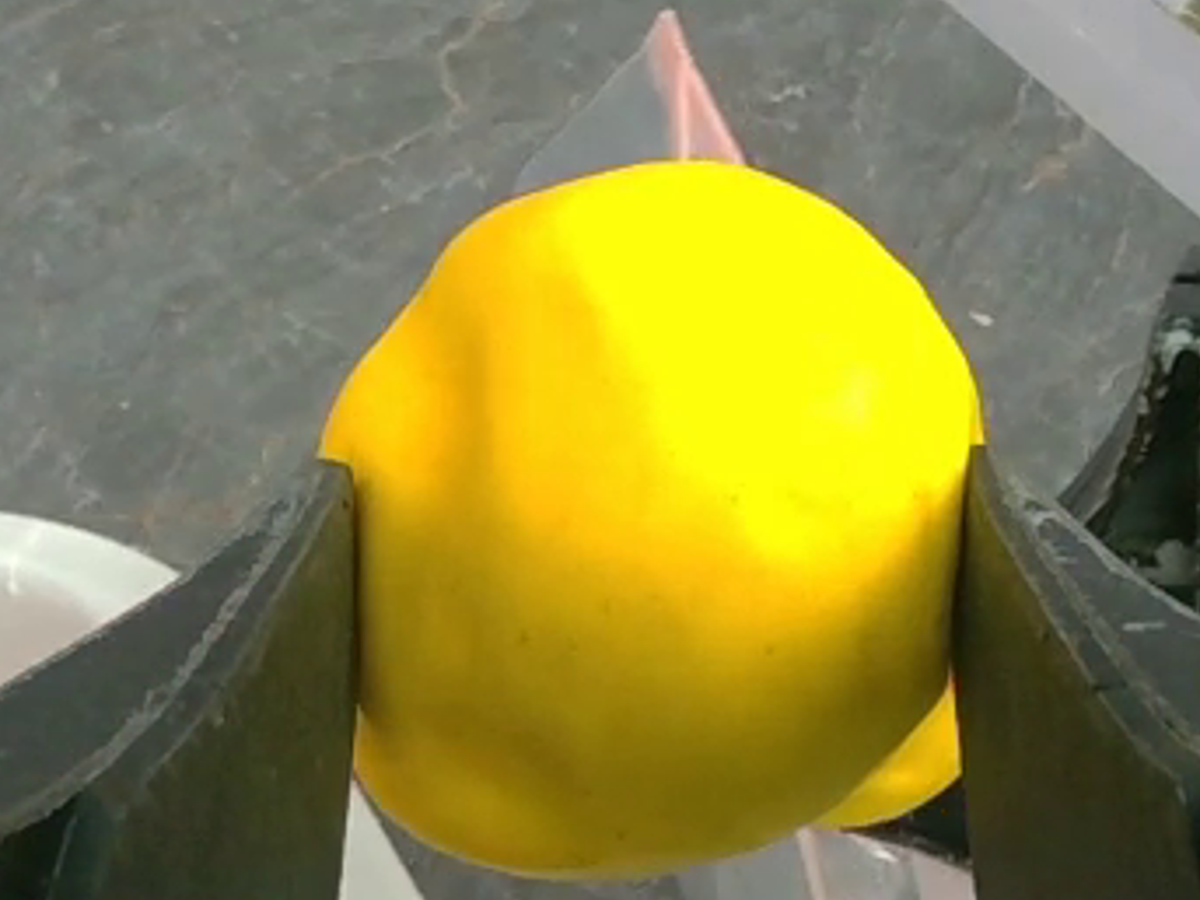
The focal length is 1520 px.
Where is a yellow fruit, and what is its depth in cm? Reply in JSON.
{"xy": [655, 418], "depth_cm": 12.9}
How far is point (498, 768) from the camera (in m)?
0.130
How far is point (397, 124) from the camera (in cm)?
64.0
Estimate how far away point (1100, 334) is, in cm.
64.4
